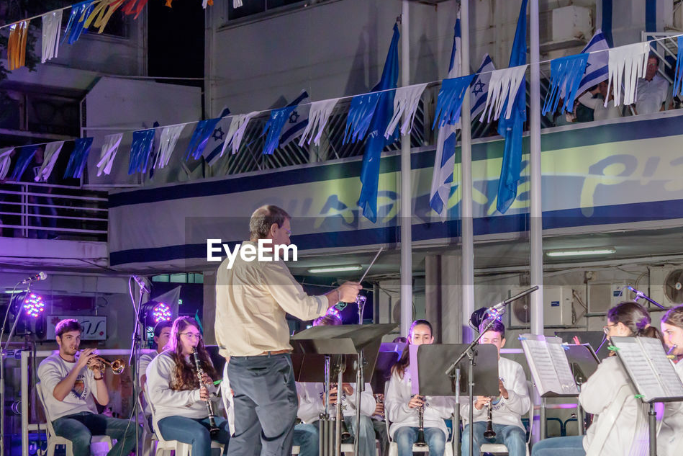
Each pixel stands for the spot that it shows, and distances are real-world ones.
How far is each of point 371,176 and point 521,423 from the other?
18.9 ft

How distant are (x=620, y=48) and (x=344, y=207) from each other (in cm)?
593

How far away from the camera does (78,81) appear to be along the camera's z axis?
54.8 ft

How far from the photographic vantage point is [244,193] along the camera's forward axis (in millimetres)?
14039

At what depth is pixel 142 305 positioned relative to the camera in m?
8.79

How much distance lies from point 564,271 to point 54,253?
23.6ft

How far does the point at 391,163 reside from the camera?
13.1m

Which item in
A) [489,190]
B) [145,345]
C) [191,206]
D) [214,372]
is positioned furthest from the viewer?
[191,206]

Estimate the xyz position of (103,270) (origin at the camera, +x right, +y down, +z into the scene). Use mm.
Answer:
(-3664, 655, 16053)

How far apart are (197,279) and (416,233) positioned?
18.1ft

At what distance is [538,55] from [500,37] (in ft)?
6.62

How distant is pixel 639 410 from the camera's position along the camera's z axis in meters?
5.37

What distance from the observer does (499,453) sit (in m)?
7.48

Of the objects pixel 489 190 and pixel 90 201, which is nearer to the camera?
pixel 489 190

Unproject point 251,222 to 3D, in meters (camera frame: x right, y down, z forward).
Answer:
(-0.47, -0.03, 5.42)

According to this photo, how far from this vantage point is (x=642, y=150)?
35.6 ft

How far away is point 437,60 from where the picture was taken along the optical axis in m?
13.7

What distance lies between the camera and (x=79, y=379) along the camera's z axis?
846 centimetres

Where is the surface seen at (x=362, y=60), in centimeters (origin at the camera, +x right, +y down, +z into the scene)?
(29, -231, 1447)

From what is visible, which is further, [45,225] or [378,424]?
[45,225]

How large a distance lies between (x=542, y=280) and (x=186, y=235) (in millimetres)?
5230

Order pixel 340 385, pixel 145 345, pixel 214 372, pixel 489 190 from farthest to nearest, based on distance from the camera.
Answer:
pixel 489 190 > pixel 145 345 > pixel 214 372 > pixel 340 385
